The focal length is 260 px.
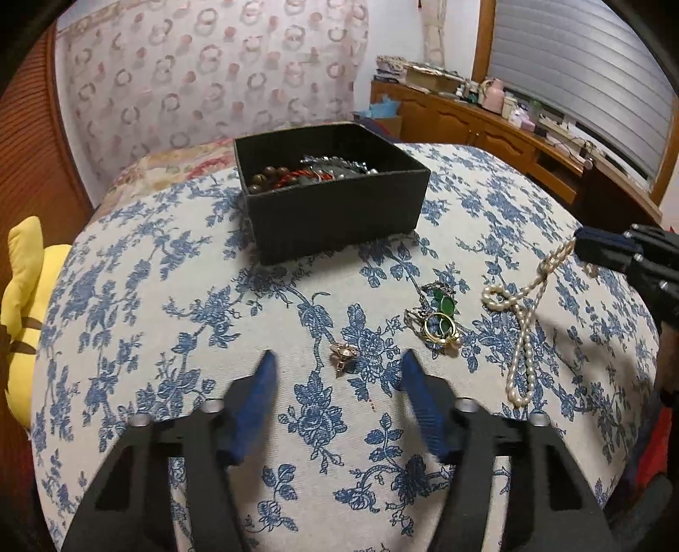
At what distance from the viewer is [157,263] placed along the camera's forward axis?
175 mm

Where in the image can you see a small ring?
[345, 353]

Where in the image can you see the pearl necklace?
(524, 335)

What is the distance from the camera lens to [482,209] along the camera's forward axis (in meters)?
0.243

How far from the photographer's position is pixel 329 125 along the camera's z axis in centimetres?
22.7

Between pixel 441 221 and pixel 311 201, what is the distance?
132 millimetres

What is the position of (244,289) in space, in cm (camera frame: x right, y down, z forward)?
(-6.2, 0.0, 16.3)

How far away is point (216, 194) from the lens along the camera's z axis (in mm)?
240

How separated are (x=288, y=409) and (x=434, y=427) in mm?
73

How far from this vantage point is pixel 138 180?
31.75 inches

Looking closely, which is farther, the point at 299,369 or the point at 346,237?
the point at 346,237

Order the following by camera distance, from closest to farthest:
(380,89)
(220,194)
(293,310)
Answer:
(293,310)
(220,194)
(380,89)

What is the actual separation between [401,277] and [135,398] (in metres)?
0.190

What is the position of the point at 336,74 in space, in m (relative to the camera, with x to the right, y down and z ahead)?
(-0.023, -1.680, 1.536)

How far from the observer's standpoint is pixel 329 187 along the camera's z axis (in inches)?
5.75

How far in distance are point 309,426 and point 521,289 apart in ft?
0.598

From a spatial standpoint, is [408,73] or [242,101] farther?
[242,101]

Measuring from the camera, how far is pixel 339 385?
12.6 cm

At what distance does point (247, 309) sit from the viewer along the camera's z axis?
0.153m
